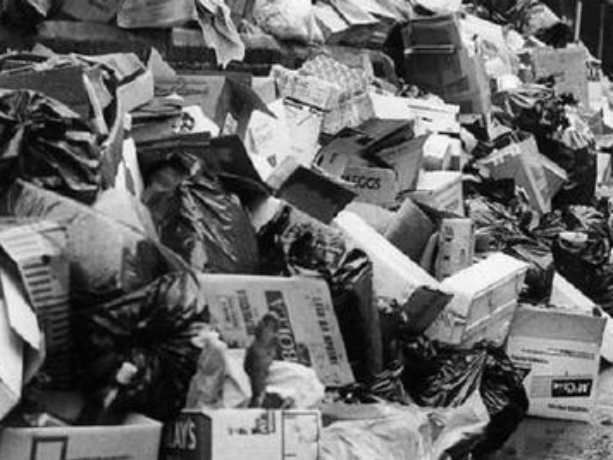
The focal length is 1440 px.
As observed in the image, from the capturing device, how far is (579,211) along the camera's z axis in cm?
985

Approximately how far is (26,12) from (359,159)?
7.77 feet

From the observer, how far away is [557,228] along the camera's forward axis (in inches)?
356

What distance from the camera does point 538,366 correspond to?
6.64 metres

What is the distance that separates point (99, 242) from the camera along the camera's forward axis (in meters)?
3.79

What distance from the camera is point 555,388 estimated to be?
6683mm

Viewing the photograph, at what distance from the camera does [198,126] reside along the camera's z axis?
5411 millimetres

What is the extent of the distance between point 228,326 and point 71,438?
3.63 feet

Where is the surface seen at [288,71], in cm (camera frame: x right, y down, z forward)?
(-9, -81, 739)

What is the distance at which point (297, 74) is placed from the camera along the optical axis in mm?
7370

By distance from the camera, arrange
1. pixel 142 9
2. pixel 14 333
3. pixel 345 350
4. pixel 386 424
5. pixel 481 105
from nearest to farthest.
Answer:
pixel 14 333 → pixel 386 424 → pixel 345 350 → pixel 142 9 → pixel 481 105

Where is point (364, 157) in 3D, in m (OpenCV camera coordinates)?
(0.30, -0.37, 7.44)

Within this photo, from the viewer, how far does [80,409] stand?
336 centimetres

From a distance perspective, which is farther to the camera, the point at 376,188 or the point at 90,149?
the point at 376,188

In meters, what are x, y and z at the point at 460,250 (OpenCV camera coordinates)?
(0.70, 0.09, 6.52)

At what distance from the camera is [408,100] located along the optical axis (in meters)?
8.75

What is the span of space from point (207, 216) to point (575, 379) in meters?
2.64

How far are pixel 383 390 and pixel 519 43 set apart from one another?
9.69 m

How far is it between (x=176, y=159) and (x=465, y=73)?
566 centimetres

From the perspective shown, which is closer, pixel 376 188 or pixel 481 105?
pixel 376 188

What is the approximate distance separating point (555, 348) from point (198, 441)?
3.58 metres

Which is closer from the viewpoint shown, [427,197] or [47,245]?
[47,245]

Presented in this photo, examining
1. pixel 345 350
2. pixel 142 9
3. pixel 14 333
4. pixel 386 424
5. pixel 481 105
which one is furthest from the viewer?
pixel 481 105
